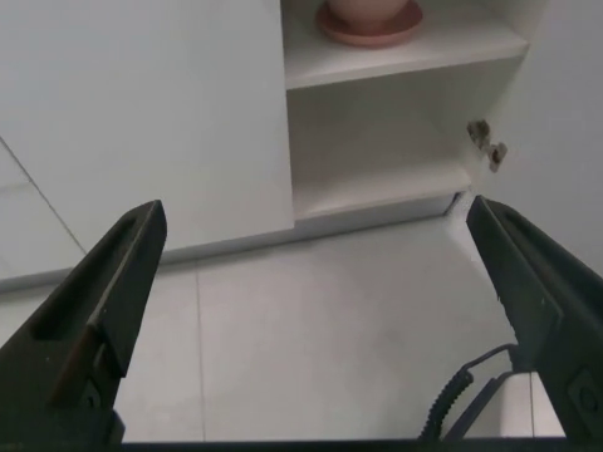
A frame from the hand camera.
pixel (235, 206) distance from viewpoint - 27.6 inches
pixel (431, 394) z distance from camera - 26.9 inches
closer to camera (pixel (200, 418) vs pixel (295, 131)) - pixel (200, 418)
pixel (440, 182) camera depth - 32.4 inches
depth of pixel (450, 168) - 33.3 inches
pixel (381, 127) depth estimate - 36.7 inches
pixel (235, 206) distance from pixel (295, 131) - 11.8 inches
